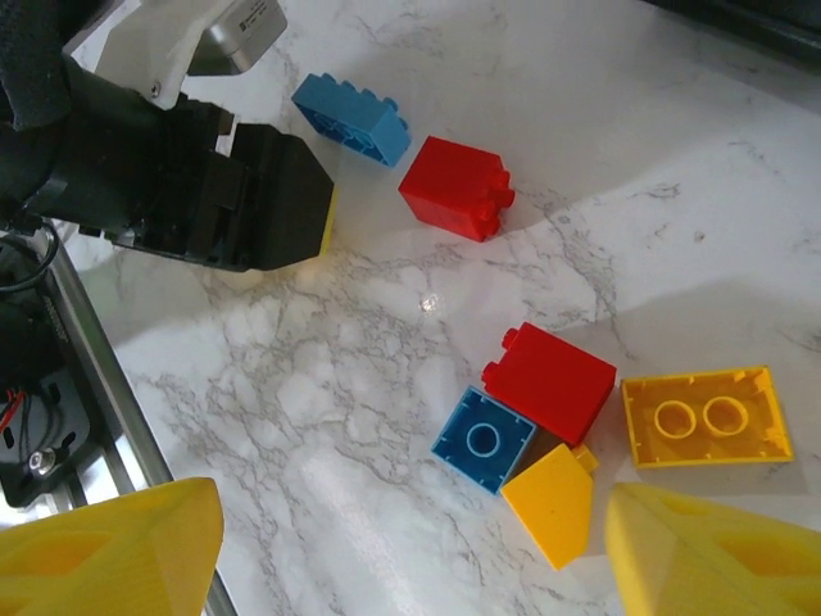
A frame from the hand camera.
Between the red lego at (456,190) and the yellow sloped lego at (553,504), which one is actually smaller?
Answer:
yellow sloped lego
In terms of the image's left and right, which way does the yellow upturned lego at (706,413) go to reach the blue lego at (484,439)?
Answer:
left
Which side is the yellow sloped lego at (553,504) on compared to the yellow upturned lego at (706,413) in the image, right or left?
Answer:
left
